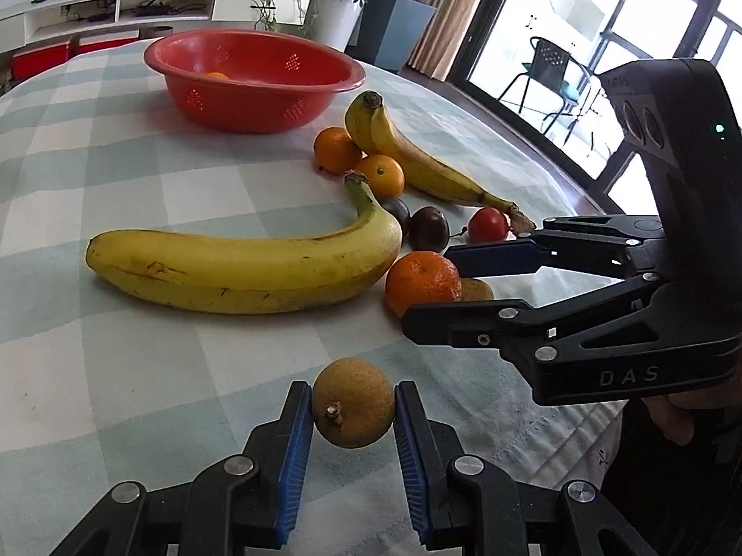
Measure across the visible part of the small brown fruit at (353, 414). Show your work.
Actual span ~ 3.0 cm
Endpoints: (353, 357), (353, 449)
Apparent span = 449 - 357 = 92 px
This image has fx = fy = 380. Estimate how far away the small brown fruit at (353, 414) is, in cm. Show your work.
Distance = focal length * actual span / apparent span = 380 * 3.0 / 92 = 12.4 cm
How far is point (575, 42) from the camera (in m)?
2.322
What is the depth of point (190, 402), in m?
0.138
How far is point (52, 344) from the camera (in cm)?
13.0
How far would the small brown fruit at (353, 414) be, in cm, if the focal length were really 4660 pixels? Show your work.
Distance = focal length * actual span / apparent span = 4660 * 3.0 / 92 = 152.0 cm
